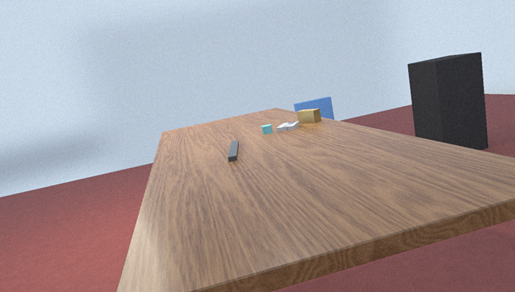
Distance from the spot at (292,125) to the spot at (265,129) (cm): 10.1 centimetres
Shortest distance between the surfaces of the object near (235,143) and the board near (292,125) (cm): 17.4 centimetres
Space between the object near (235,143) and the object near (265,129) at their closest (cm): 13.6 centimetres
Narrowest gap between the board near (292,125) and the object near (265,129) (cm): 1.7 centimetres
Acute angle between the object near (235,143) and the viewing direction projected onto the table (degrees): 1°
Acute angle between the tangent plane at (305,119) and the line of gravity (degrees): 0°
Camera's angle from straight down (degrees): 79°
